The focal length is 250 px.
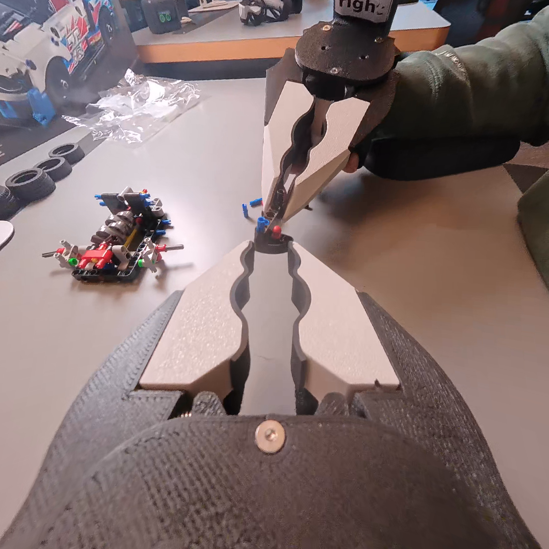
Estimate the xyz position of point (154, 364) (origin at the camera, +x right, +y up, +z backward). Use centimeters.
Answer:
(-3.3, -2.5, -6.9)

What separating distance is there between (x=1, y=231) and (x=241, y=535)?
1.268 ft

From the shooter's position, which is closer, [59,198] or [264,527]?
[264,527]

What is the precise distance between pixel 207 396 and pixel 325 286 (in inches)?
2.30

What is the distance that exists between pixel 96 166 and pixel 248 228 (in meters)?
0.275

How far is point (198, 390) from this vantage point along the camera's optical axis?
64 mm

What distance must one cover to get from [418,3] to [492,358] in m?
0.890

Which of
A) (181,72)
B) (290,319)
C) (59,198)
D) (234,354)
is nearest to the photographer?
(234,354)

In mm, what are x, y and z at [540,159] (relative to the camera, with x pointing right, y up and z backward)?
(306, 133, -284)

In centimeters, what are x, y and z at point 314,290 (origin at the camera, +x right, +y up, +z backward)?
(1.5, -0.6, -9.7)

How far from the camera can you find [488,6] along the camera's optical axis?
689 mm

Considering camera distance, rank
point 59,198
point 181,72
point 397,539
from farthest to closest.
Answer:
1. point 181,72
2. point 59,198
3. point 397,539

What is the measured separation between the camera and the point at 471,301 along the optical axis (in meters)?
0.188

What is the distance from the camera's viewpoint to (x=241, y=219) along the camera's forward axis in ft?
0.860

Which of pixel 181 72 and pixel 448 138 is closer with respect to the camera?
pixel 448 138

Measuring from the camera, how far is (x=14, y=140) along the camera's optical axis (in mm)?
379

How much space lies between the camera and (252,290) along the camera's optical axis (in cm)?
20.8

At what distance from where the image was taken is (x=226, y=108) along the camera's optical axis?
1.478 feet

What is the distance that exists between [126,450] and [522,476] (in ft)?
0.613

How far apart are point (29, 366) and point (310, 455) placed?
0.753 feet

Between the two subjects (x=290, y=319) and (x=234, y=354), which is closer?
(x=234, y=354)

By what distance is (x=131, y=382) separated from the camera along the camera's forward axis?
0.064 m

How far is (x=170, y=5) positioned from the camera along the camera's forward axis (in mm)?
592
